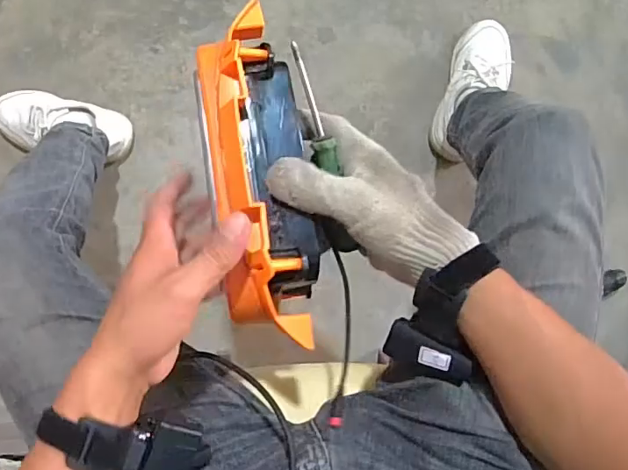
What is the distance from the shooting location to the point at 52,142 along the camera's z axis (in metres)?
0.62

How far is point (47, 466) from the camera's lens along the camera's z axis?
261mm

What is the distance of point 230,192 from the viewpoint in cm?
35.3

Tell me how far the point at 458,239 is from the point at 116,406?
24.8 centimetres

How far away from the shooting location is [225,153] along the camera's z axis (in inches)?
14.15

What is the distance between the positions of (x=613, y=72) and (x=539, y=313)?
2.086ft

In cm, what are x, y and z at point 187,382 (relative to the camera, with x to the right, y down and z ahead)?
(-10.2, 12.0, 42.1)

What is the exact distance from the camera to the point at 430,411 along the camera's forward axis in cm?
38.8

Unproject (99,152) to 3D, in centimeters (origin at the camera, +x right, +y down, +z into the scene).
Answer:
(-28.5, -11.7, 68.6)

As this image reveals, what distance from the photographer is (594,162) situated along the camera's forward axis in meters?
0.41

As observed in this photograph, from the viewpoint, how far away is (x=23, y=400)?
36.5 cm

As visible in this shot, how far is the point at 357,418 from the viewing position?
0.40 m

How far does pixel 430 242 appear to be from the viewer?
359 millimetres

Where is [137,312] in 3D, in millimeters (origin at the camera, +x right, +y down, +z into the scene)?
(-98, 43, 287)
